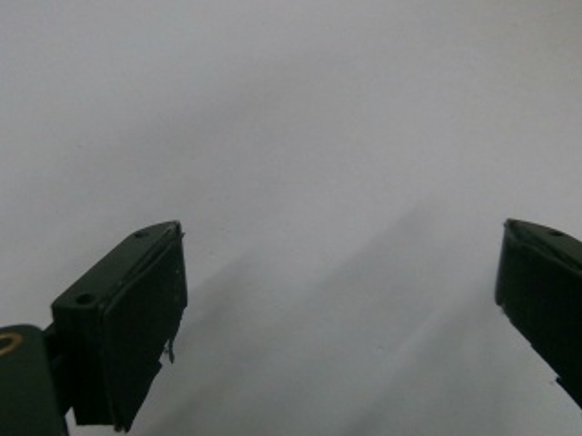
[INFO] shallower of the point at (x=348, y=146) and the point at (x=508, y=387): point at (x=508, y=387)
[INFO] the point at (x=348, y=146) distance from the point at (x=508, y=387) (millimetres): 91
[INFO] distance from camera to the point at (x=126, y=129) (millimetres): 145
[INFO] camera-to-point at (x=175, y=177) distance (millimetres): 137
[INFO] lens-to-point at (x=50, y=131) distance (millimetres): 145
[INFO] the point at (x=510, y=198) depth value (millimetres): 135
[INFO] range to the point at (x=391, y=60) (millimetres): 160
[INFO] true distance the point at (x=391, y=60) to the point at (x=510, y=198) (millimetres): 72
